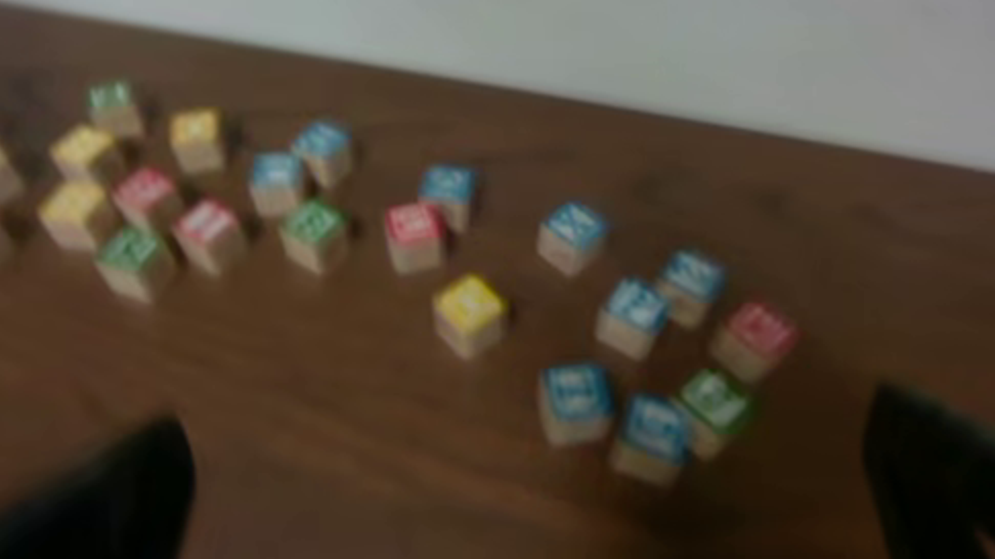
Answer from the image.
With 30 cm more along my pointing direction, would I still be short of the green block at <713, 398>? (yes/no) no
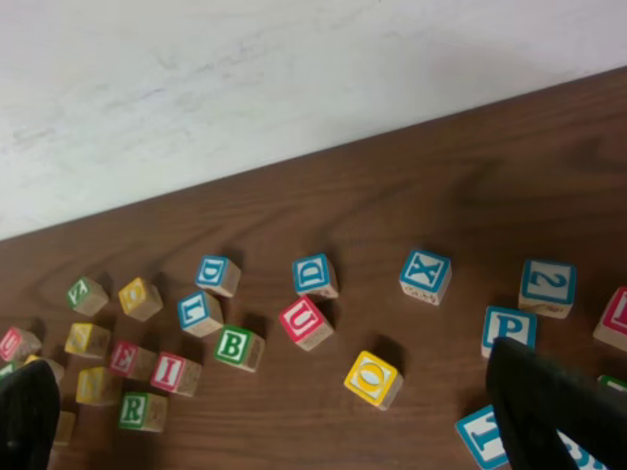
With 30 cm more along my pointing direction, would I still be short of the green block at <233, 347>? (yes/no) no
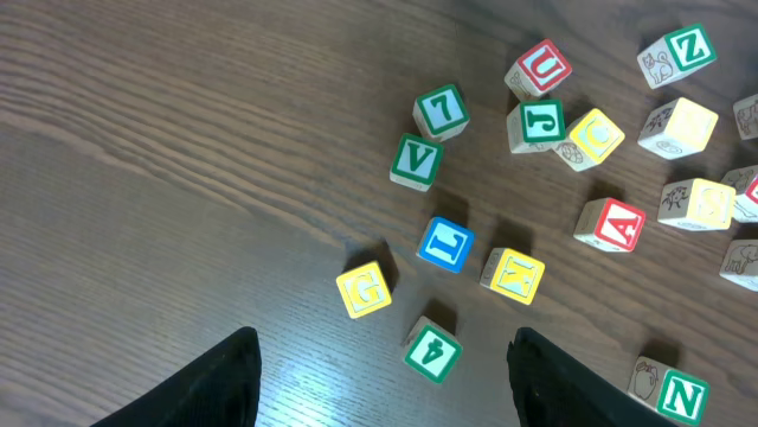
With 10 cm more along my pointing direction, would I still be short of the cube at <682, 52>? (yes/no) yes
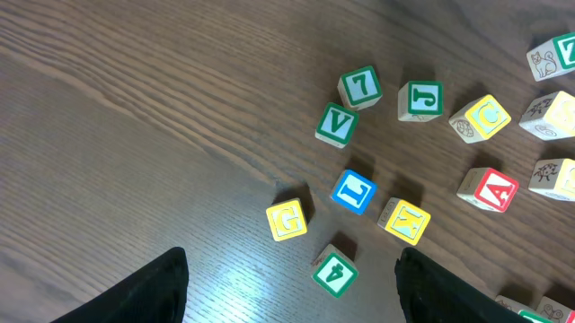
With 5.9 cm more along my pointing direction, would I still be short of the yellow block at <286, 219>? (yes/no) yes
